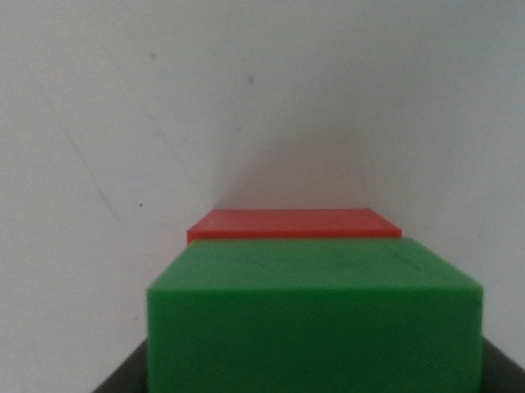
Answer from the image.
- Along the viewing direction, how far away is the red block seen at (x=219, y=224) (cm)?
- 16.5 centimetres
